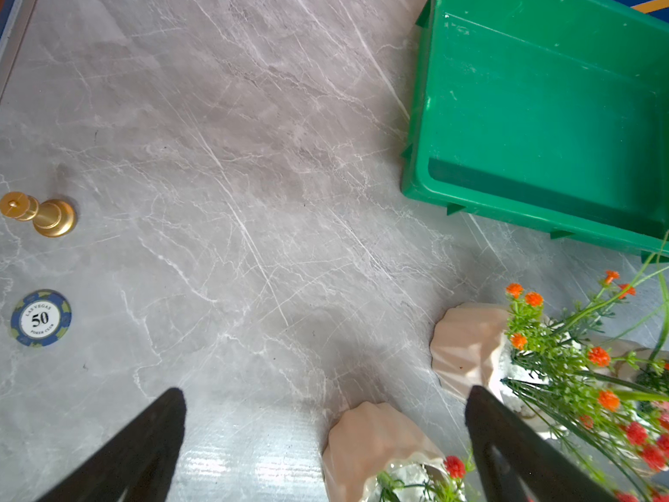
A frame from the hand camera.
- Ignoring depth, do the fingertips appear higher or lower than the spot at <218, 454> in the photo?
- higher
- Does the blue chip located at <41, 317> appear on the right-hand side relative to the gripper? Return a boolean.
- false
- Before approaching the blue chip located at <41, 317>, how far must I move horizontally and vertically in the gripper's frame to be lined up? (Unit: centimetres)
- left by 22.6 cm, then down by 6.7 cm
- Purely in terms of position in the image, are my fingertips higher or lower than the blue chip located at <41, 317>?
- lower
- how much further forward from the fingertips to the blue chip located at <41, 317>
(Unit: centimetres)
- 11.5 cm
